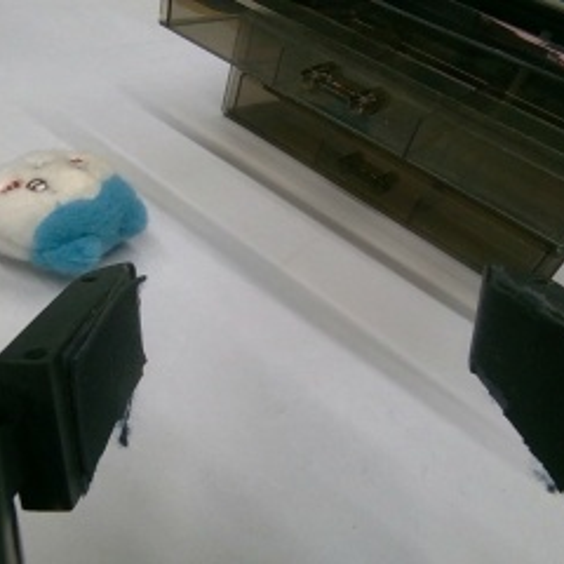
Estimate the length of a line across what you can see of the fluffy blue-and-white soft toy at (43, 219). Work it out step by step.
Actual size ≈ 5.5 cm
Opposite edges: (0, 253), (110, 168)
Size in pixels = √((110 − 0)² + (253 − 168)²) = 139 px
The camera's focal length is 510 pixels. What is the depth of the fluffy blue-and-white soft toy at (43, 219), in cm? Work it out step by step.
Depth = focal length × actual size / size in pixels = 510 × 5.5 / 139 = 20.2 cm
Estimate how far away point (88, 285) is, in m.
0.093
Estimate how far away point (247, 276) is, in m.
0.236
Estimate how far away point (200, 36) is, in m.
0.252
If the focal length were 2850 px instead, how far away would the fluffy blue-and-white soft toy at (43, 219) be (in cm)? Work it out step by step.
Depth = focal length × actual size / size in pixels = 2850 × 5.5 / 139 = 112.8 cm
